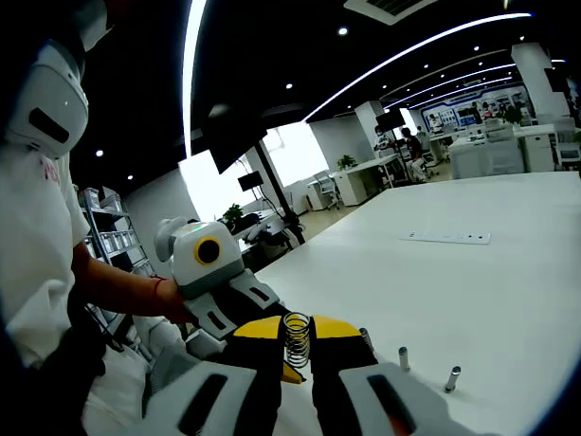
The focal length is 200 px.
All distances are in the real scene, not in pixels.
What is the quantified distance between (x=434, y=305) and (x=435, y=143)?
5.73 metres

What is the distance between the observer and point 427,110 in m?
4.83

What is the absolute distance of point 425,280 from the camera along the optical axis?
0.34 metres

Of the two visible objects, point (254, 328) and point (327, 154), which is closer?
point (254, 328)

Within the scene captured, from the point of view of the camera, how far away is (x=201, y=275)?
0.18 metres

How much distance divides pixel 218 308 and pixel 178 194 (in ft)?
15.40

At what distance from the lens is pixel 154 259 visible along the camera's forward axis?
375.3 centimetres

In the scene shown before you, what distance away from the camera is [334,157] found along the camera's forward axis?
5.72 m

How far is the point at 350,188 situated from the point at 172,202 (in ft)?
12.83

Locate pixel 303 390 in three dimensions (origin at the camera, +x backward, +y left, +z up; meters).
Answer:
(-0.229, -0.018, -0.272)

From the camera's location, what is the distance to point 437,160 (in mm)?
4151

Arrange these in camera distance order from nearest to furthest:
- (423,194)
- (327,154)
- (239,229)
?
(423,194), (239,229), (327,154)

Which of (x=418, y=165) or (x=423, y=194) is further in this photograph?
(x=418, y=165)

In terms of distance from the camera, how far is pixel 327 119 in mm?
5745

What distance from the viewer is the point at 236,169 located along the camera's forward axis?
15.171 feet

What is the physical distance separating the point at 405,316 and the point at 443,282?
4.42 inches

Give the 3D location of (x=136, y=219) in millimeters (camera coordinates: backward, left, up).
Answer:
(-3642, 3571, -3)

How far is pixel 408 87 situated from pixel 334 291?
22.515 ft

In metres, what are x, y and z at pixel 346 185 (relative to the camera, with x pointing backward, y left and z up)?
(-3.935, -1.136, 0.672)

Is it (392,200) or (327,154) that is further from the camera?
(327,154)

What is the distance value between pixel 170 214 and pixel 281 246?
2.88 metres

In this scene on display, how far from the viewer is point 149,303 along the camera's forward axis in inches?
8.42

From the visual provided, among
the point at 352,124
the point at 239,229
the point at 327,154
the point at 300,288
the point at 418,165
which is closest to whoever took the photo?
the point at 300,288
